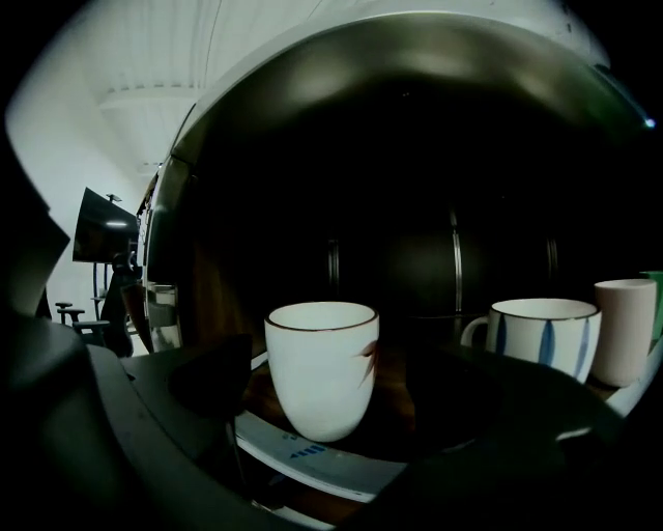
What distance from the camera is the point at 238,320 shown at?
0.177 metres

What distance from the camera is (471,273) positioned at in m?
0.337

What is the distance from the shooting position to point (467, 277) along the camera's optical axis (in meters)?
0.341

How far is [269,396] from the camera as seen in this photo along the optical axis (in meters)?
0.122

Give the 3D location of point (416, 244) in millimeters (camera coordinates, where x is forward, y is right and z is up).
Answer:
(401, 251, 58)

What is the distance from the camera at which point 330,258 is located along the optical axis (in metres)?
0.481

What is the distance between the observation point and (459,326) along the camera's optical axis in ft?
0.923

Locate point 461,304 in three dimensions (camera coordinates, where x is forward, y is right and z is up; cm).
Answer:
(34.2, 36.4, -10.7)

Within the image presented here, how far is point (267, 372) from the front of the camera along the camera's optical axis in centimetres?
16.4

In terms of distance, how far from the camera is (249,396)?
4.62 inches

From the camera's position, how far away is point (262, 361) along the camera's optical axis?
18.6cm
